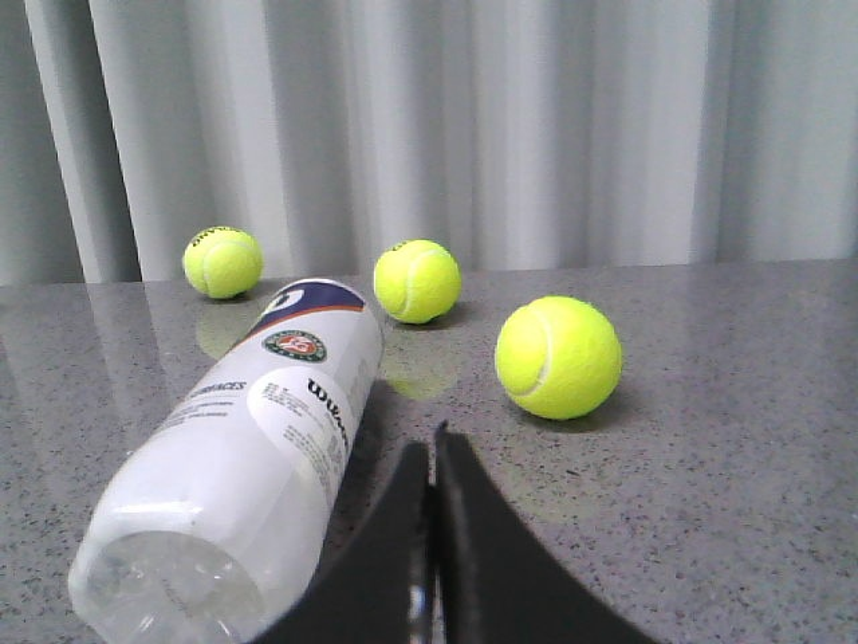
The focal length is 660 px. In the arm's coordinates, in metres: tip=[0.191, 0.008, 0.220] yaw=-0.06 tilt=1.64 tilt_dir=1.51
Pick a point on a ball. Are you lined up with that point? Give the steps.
Ball: pixel (559, 357)
Where the gripper would land if it went straight down: below the picture
Gap right in the picture ~ 0.059 m
Gap up in the picture ~ 0.206 m
Picture right, in the arm's axes = (cos(yaw), sin(yaw)) = (cos(-0.06), sin(-0.06)) = (0.998, -0.060)
Picture up, in the arm's axes = (-sin(yaw), cos(yaw)) = (0.060, 0.998)
Move = gap right * picture right + gap up * picture up = 0.059 * (0.998, -0.060) + 0.206 * (0.060, 0.998) = (0.071, 0.202) m
New position = tip + move = (0.191, 0.008) + (0.071, 0.202) = (0.262, 0.210) m
Distance to move = sqrt(0.071**2 + 0.202**2) = 0.214 m
Lined up (within 0.02 m)? 0.214 >= 0.02, so no
